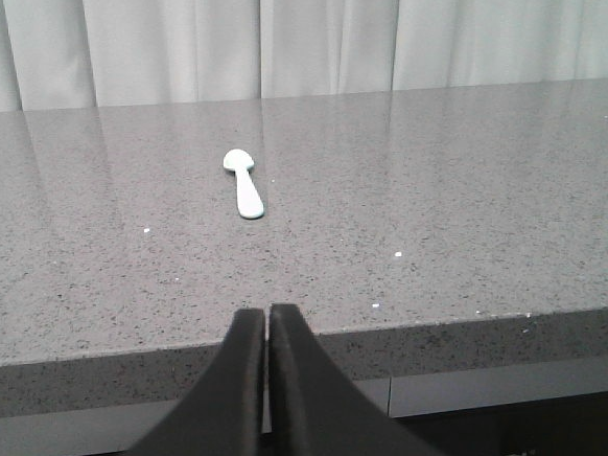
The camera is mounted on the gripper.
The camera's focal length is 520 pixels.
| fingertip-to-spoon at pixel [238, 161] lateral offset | 0.019 meters to the left |
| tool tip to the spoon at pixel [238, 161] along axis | 0.429 meters |
